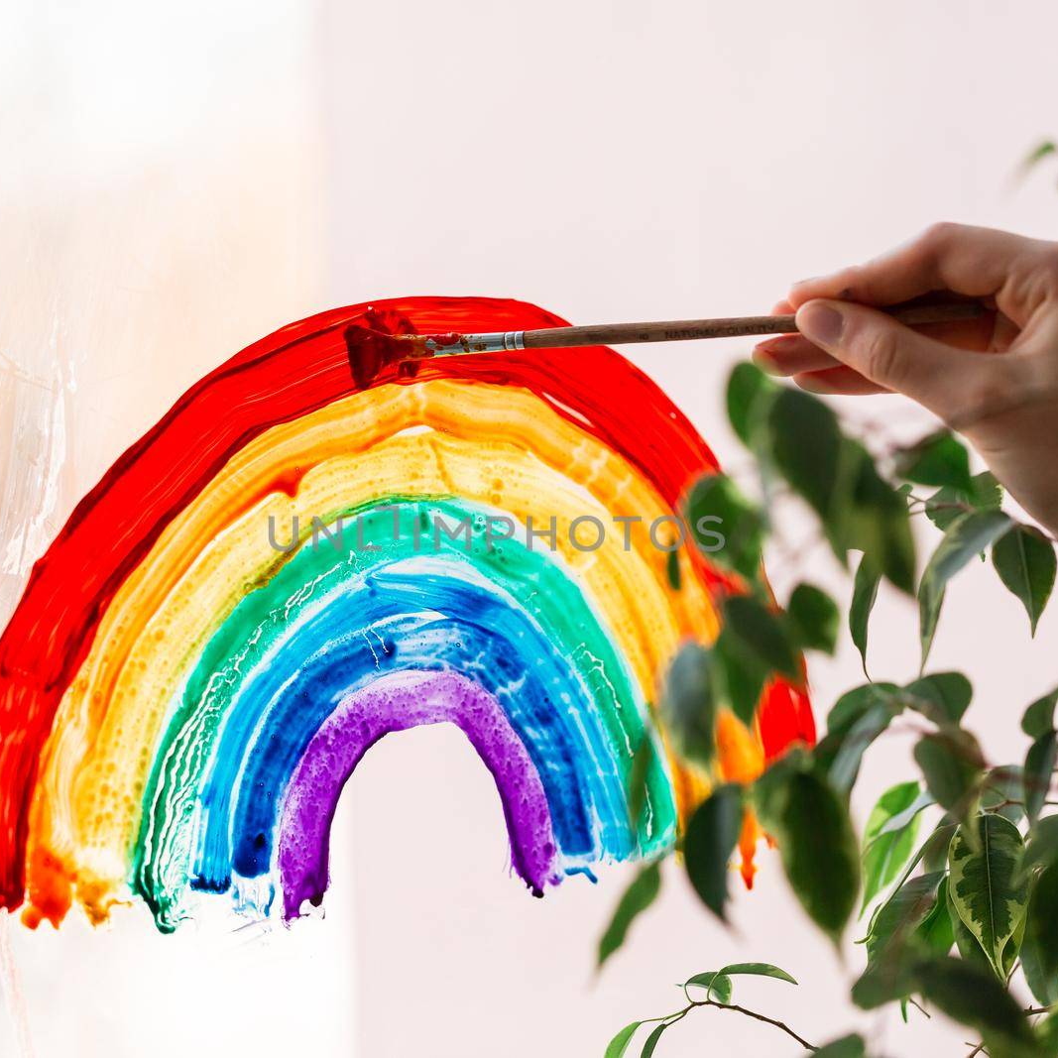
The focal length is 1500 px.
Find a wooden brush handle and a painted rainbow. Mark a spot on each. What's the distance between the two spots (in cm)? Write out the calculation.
Wooden brush handle: pixel (723, 327), depth ~ 39.6 cm
Painted rainbow: pixel (349, 622), depth ~ 44.1 cm
Gap in the image plane ~ 13.1 cm
Depth gap = 44.1 - 39.6 = 4.5 cm
Total distance = sqrt(gap in the image plane**2 + depth gap**2) = sqrt(13.1**2 + 4.5**2) = 13.9 cm
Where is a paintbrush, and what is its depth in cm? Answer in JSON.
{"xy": [596, 335], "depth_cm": 39.8}
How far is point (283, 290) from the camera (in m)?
0.440
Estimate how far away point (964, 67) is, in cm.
47.4
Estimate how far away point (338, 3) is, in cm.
44.7
